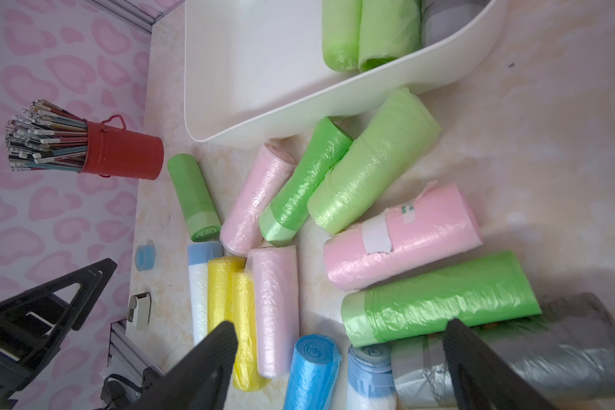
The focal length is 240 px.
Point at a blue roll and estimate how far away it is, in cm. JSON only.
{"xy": [316, 359], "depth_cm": 24.4}
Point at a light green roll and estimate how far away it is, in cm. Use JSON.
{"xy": [391, 5], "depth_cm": 19.7}
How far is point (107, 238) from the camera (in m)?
0.594
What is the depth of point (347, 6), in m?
0.225
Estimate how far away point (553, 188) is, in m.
0.177
